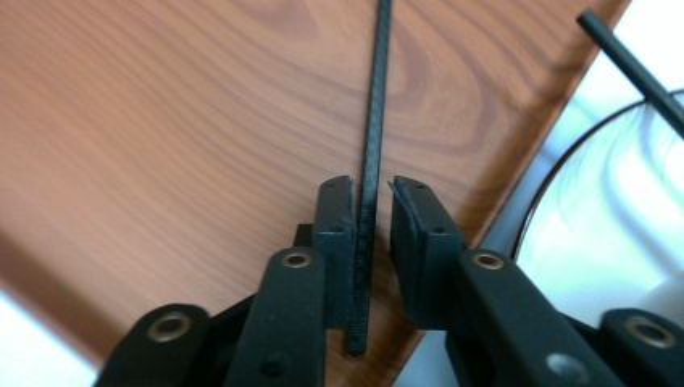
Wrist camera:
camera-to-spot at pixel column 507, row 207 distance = 0.125 metres
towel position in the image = can't see any towel
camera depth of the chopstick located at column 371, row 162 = 0.117 metres
